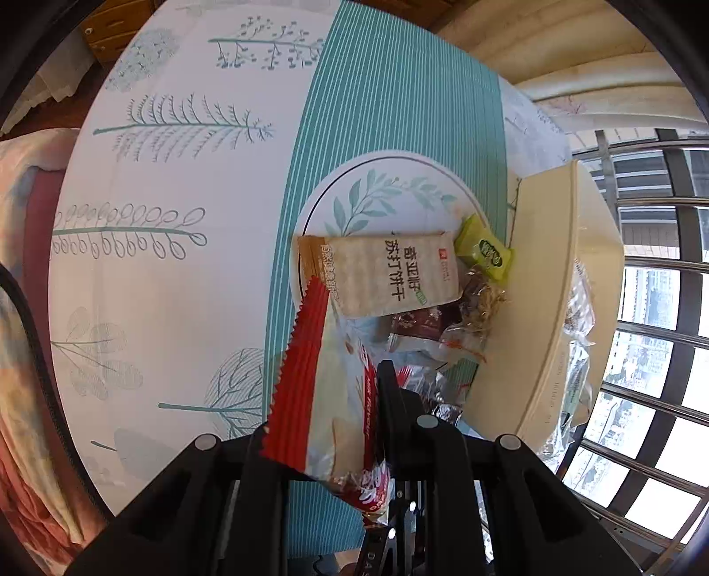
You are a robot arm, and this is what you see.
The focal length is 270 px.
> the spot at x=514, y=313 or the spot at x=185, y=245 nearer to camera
spot at x=185, y=245
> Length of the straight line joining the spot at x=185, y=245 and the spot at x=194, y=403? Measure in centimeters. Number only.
11.6
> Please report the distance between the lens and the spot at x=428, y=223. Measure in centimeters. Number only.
22.2
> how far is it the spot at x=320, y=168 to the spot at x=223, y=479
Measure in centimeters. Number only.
19.5
